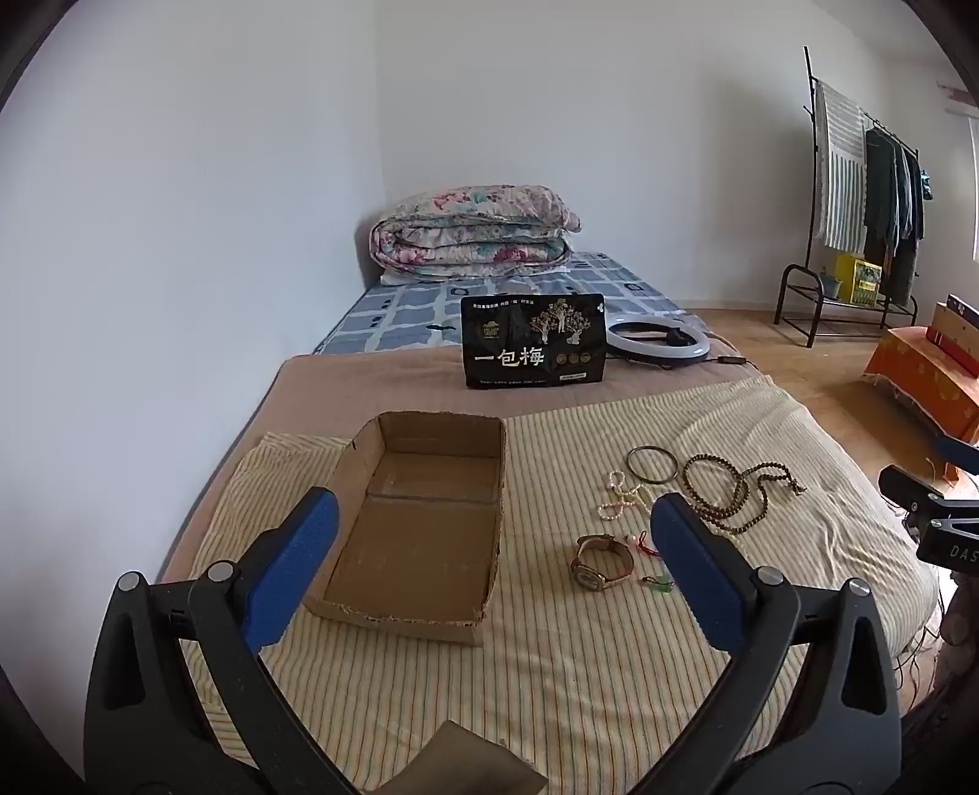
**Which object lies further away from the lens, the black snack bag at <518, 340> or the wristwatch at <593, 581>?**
The black snack bag.

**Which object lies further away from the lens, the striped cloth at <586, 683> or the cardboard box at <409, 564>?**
The cardboard box.

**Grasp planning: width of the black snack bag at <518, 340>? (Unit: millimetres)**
150 mm.

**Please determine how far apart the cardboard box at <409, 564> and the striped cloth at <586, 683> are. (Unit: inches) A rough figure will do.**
8 in.

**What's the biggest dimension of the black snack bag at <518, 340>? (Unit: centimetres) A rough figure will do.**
24 cm.

